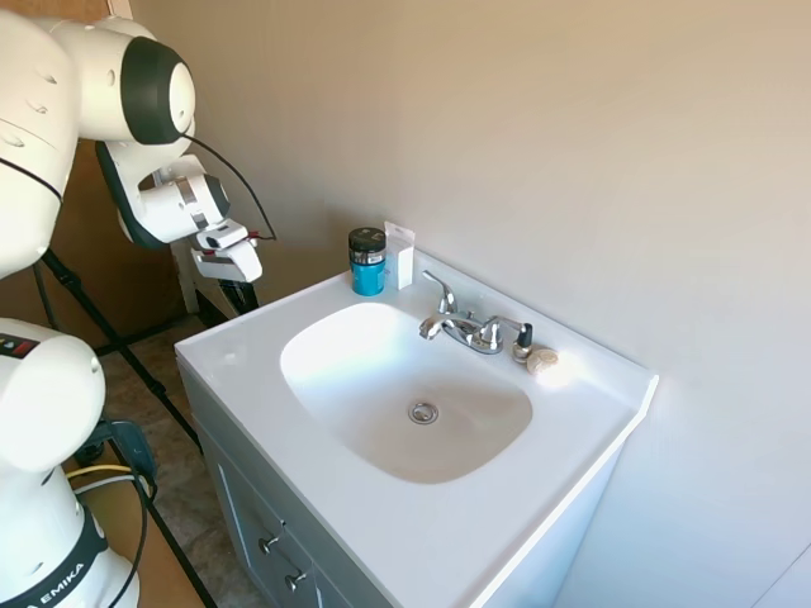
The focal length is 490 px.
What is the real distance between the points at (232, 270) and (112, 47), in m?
0.56
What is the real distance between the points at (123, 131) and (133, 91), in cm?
4.6
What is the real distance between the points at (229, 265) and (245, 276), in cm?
4.7
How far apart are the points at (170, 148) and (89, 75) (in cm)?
21.8
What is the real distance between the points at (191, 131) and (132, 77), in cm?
23.0
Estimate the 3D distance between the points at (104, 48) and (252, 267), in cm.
53.3
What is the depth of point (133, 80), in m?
0.46
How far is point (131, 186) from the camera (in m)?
0.72
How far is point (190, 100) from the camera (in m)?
0.52
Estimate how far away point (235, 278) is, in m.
0.99
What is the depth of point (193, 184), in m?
0.85
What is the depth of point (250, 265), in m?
0.96
